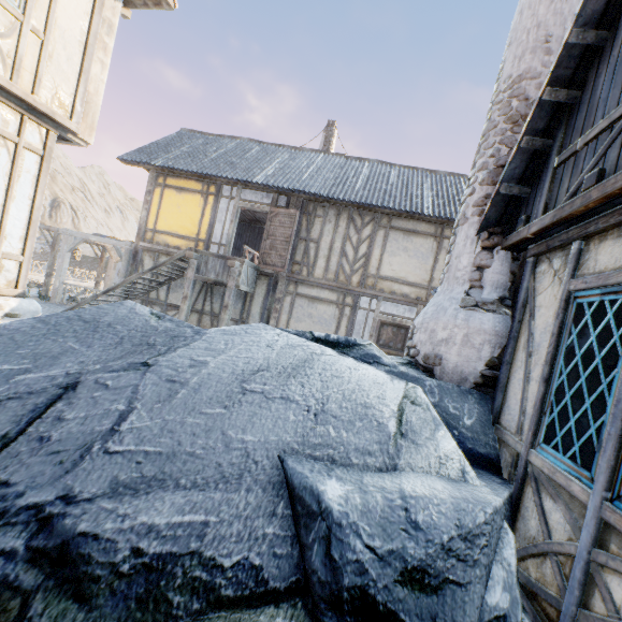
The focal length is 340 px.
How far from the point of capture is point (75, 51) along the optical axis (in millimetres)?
5859

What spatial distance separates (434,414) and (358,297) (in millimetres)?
9125

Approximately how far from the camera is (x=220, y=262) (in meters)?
10.9

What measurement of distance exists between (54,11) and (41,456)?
22.5 feet

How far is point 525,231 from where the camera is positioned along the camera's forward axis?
3.53 m

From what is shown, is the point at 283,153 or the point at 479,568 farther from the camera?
the point at 283,153

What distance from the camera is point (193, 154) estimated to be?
545 inches

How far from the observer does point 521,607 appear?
7.67 ft

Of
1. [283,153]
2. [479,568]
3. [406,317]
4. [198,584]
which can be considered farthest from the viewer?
[283,153]

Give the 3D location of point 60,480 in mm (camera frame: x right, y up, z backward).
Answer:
(-1395, -946, -1863)

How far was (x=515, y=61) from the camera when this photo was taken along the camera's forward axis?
14.7 feet

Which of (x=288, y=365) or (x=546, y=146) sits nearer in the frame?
(x=288, y=365)

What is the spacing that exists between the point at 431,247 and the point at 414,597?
37.0ft

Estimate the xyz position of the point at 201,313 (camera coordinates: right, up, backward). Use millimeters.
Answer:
(-4096, -93, -12761)

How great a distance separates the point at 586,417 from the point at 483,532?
1.06 m

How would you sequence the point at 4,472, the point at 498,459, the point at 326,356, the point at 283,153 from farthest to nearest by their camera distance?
the point at 283,153 → the point at 498,459 → the point at 326,356 → the point at 4,472

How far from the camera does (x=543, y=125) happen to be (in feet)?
11.4

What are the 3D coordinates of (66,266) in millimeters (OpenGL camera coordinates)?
(-9946, 1771, -13893)

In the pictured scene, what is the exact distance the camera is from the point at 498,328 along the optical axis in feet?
12.6

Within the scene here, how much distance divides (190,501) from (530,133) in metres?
4.36

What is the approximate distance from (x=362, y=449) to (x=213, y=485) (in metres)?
1.08

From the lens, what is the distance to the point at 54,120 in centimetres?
574

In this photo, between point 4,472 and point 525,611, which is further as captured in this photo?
point 525,611
